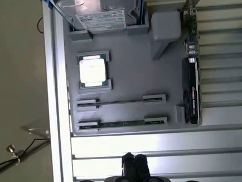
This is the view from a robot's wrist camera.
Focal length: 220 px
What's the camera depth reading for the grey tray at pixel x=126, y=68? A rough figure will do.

366 mm

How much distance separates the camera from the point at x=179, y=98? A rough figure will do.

356 mm

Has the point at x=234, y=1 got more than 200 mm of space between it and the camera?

yes

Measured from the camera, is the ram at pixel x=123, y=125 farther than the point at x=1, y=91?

no

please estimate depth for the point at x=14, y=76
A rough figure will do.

1262 mm

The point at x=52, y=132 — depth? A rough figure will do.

379 mm

